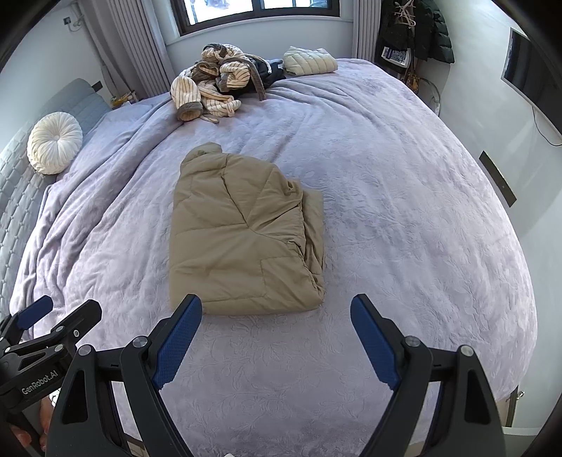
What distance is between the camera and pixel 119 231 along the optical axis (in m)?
0.562

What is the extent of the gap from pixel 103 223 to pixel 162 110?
598 mm

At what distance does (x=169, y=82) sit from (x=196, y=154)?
5.808 feet

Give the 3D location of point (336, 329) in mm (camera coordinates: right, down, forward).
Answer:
(109, 159, 366)

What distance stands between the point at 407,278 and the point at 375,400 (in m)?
0.252

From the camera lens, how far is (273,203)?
39.6 centimetres

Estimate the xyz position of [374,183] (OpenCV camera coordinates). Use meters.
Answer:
(0.258, -0.155, 0.522)

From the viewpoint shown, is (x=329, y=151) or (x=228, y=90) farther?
(x=228, y=90)

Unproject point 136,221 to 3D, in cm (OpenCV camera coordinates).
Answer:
(-43.1, -6.4, 57.1)

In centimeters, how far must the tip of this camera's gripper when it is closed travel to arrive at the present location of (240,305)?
22.2

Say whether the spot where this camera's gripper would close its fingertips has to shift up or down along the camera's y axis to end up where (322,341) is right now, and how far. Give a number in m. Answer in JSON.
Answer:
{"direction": "down", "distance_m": 0.142}

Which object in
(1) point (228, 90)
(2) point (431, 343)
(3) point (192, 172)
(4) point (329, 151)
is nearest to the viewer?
(2) point (431, 343)

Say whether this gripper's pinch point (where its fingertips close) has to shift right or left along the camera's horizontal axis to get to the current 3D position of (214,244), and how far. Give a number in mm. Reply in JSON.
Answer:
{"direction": "left", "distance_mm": 106}

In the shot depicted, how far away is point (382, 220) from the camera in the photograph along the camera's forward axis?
1.529ft

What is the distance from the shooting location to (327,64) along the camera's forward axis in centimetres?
88.0

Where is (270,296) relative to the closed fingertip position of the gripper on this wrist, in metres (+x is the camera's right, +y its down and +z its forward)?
(-0.011, 0.047, 0.202)

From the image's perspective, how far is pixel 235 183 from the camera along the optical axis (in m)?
0.390

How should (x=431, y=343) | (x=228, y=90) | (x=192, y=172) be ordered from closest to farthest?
(x=431, y=343)
(x=192, y=172)
(x=228, y=90)

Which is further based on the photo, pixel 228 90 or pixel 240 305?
pixel 228 90

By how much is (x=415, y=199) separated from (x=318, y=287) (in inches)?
14.64

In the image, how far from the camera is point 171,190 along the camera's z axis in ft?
1.985

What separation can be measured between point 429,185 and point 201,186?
1.933 ft

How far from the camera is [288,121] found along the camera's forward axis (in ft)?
2.272

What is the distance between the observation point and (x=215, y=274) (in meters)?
0.347

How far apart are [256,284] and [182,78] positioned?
1.019 m

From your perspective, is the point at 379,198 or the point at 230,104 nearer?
the point at 379,198

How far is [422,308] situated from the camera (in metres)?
0.351
